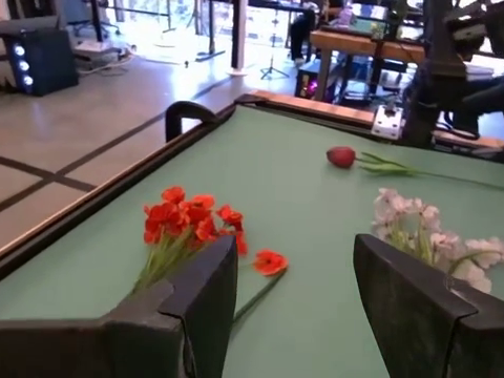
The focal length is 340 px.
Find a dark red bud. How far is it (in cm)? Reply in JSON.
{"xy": [342, 156], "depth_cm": 55.3}
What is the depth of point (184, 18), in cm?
463.7
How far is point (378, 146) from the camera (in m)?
0.632
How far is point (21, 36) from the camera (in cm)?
269.6
